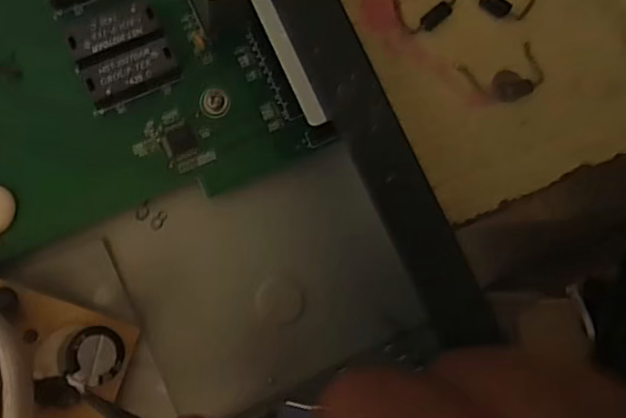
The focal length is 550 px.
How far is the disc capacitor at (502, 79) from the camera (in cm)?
17.2
